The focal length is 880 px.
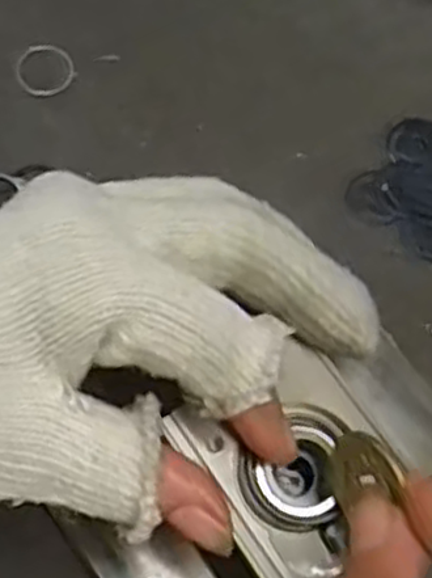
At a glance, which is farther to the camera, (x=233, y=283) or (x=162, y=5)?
(x=162, y=5)

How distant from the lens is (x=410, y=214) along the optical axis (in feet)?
1.103

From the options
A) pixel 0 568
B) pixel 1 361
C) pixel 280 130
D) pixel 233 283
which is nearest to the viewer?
pixel 1 361

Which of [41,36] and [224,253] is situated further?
[41,36]

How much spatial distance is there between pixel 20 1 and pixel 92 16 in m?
0.031

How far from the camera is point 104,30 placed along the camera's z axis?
13.82 inches

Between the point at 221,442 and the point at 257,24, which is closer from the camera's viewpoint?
the point at 221,442

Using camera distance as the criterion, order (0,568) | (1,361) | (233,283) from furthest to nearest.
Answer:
(0,568)
(233,283)
(1,361)

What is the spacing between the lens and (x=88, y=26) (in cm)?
35.0

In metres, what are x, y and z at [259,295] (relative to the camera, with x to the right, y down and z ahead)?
(0.011, 0.002, 0.234)

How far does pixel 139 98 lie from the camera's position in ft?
1.128

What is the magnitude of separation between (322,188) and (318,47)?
0.062 meters

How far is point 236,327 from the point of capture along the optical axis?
0.221 m

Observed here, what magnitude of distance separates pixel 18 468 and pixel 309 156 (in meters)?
0.178

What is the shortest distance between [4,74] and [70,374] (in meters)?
0.168

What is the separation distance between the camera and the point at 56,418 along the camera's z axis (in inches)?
8.57

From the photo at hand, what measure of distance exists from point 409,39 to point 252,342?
0.191 metres

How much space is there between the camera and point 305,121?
1.131 feet

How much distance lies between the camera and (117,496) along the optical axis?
0.220 meters

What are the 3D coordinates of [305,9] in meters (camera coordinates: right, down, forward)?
(0.037, -0.115, 0.359)

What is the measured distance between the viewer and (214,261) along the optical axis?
22.9 cm

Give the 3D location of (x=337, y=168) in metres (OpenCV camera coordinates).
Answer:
(0.047, -0.047, 0.340)

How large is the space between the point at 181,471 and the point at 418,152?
0.580ft
